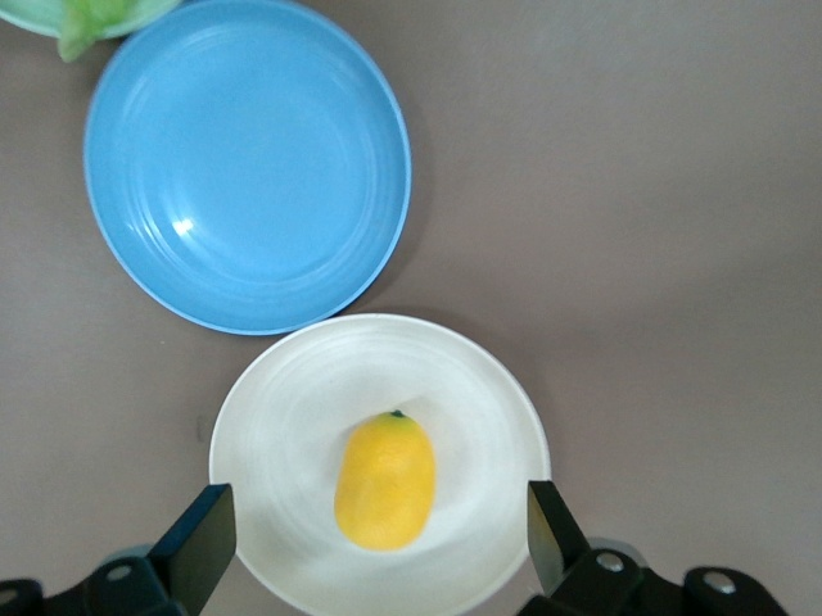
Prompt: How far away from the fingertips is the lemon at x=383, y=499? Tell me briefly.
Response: From the end effector fingertips to the lemon at x=383, y=499 it is 131 mm.

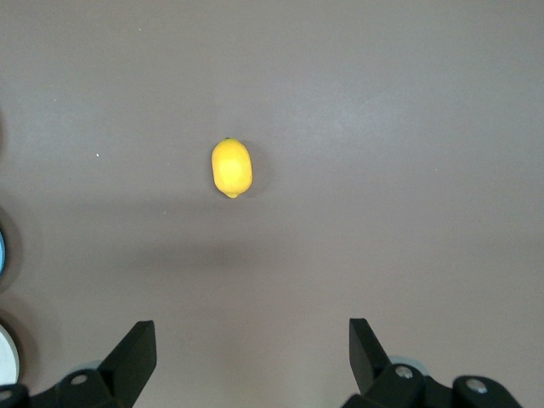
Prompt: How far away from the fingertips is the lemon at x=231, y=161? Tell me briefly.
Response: From the end effector fingertips to the lemon at x=231, y=161 it is 346 mm.

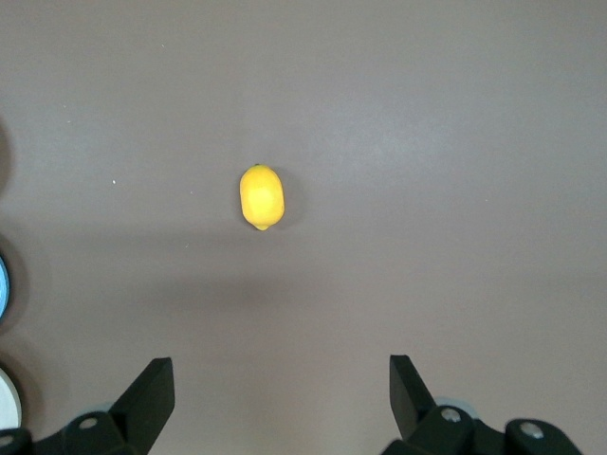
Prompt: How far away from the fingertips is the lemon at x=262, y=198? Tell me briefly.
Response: From the end effector fingertips to the lemon at x=262, y=198 it is 346 mm.

